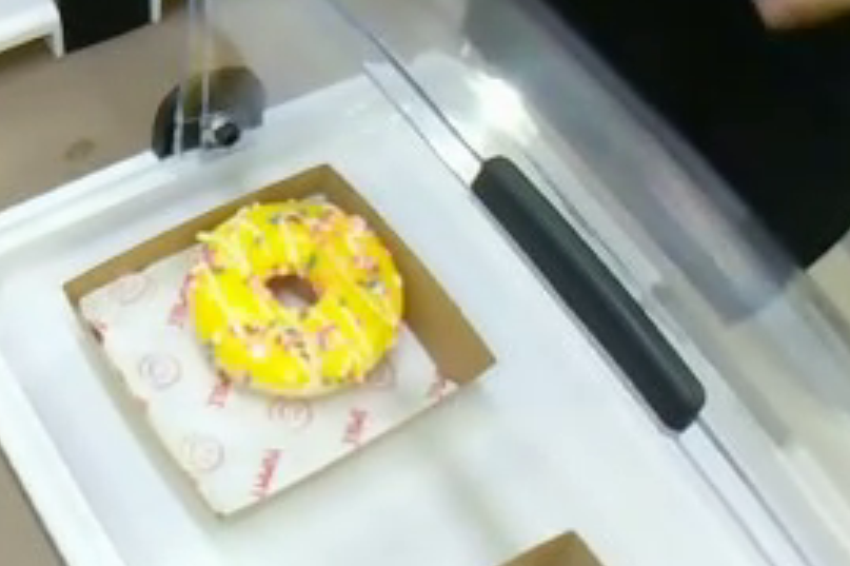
[INFO] the yellow donut at <298, 295> width (real) (inches): 3.6
[INFO] the yellow donut at <298, 295> depth (inches): 20.1
